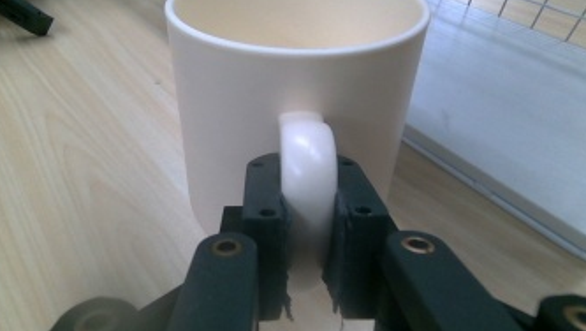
Operator: Find the mug and give the pixel.
Robot: column 287, row 85
